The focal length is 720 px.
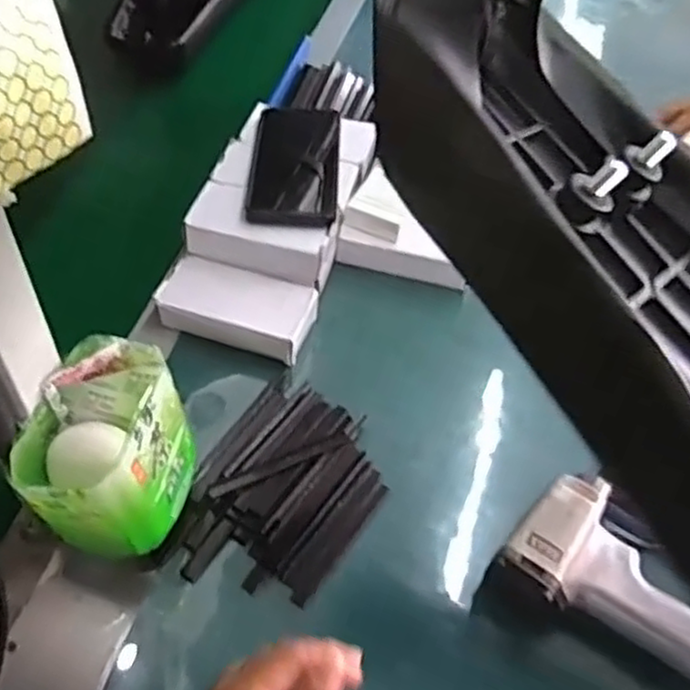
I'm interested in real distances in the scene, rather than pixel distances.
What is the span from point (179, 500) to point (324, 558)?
0.107 m

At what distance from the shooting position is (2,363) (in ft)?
1.185

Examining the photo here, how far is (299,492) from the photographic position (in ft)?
1.661

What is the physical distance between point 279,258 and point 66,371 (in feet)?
0.800

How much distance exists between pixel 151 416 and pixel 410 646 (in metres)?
0.270

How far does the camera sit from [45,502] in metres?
0.388

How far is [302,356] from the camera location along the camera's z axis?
0.608 m

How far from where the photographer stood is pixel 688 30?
41.30 inches

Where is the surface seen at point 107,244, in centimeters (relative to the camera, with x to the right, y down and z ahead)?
(-37.0, -15.2, 109.3)

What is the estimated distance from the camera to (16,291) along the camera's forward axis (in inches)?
14.13

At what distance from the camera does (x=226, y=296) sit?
2.020 ft

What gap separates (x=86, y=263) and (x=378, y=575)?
0.750 meters

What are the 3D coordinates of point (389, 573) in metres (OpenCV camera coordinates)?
(0.031, 0.176, 0.542)

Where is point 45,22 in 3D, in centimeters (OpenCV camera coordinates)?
(-12.6, -13.4, 30.1)

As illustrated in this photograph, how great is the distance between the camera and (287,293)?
0.624 metres

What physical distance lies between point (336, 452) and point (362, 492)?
37mm

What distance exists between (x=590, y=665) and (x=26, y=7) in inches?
19.00

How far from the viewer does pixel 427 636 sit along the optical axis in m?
0.522
